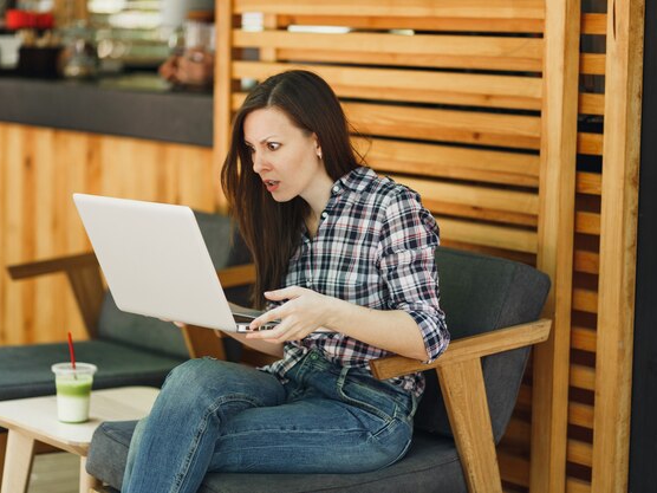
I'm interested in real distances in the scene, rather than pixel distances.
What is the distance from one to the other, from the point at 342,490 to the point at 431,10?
1.45 metres

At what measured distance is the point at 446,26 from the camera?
4314 mm

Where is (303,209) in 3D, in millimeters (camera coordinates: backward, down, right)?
(-3749, -78, -54)

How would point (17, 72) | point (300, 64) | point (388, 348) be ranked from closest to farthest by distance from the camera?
point (388, 348) → point (300, 64) → point (17, 72)

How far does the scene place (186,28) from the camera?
5.77 m

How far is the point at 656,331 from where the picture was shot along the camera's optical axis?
3830 mm

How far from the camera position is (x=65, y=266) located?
534 centimetres

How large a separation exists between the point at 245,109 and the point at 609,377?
1.02m

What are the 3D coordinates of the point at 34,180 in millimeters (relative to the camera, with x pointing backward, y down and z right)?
(-6519, -244, -1083)

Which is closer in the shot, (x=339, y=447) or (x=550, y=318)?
(x=339, y=447)

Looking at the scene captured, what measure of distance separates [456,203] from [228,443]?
1221mm

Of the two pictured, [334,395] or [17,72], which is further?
[17,72]

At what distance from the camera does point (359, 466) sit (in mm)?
3423

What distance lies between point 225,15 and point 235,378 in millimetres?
1936

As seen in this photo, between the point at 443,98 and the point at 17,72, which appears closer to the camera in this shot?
the point at 443,98

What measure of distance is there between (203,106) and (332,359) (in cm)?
195

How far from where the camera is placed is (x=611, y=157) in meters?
3.83

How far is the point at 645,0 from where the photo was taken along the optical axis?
12.3 ft

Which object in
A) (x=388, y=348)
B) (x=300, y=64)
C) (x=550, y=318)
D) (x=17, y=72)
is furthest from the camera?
(x=17, y=72)

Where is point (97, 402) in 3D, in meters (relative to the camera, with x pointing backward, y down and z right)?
(-4.17, 0.37, -0.55)

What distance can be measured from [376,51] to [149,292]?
133 centimetres

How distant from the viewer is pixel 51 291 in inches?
257

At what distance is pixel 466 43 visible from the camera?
13.9 feet
